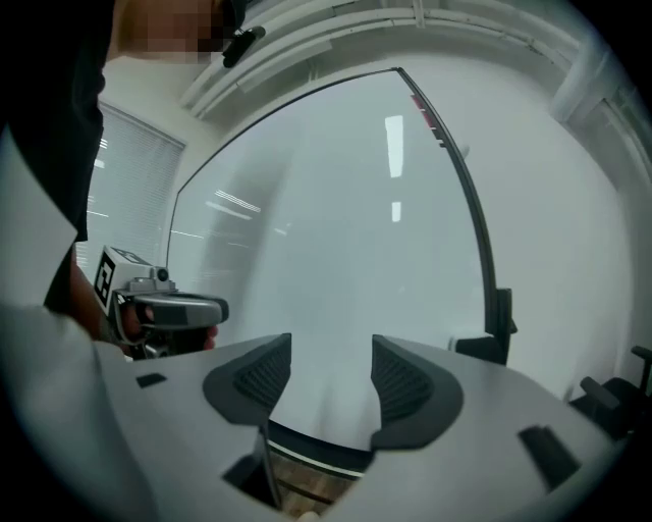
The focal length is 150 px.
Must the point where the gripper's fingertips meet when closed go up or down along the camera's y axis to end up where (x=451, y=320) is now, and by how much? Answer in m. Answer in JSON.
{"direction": "down", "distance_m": 0.030}

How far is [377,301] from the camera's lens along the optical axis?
0.716 ft

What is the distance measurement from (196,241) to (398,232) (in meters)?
0.643

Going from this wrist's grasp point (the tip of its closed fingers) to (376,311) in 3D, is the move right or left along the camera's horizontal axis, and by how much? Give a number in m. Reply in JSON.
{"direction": "right", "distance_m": 0.079}

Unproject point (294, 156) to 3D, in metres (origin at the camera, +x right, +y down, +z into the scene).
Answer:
(-0.076, -0.241, 0.311)

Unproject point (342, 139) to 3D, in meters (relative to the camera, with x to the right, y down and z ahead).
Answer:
(0.030, -0.250, 0.267)

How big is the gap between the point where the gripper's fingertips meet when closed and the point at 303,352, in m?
0.191

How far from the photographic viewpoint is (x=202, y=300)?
0.126 metres

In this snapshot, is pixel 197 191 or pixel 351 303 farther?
pixel 197 191

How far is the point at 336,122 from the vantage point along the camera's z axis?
27.8cm

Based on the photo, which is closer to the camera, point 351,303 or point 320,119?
point 351,303

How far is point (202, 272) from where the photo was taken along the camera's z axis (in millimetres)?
421

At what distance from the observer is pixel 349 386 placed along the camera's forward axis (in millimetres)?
215

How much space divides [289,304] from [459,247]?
0.292 m

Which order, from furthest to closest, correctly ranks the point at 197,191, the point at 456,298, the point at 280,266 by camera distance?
the point at 197,191 → the point at 280,266 → the point at 456,298

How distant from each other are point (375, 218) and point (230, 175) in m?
0.481

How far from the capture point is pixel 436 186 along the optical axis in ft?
0.637

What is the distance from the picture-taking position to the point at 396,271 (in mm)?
211

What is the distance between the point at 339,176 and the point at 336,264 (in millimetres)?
161

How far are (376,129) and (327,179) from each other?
0.144 m

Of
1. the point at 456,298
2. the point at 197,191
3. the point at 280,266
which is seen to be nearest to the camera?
the point at 456,298

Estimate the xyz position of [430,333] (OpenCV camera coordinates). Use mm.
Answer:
(144, 103, 182)

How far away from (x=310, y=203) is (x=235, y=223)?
228 millimetres

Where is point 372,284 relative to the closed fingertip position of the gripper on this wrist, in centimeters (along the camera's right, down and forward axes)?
(7.3, -1.7, 11.7)

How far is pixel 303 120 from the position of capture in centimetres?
31.9

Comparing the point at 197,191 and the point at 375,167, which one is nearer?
the point at 375,167

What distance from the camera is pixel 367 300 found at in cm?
22.4
